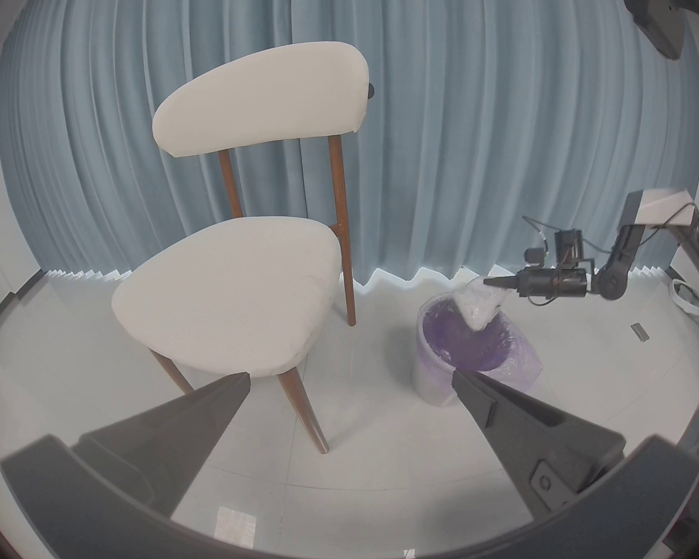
farther from camera (the spot at pixel (234, 339) vs the spot at pixel (438, 87)) ... the spot at pixel (438, 87)
d(the spot at pixel (278, 312), the spot at pixel (438, 87)) ... 0.755 m
farther of the spot at pixel (325, 303) and the spot at pixel (309, 371) ... the spot at pixel (309, 371)
the spot at pixel (333, 397) vs the spot at pixel (215, 434) depth delta ... 0.519 m
range to the spot at pixel (278, 312) ... 0.252 m
the spot at pixel (333, 397) / the spot at pixel (234, 339) distance ... 0.459 m
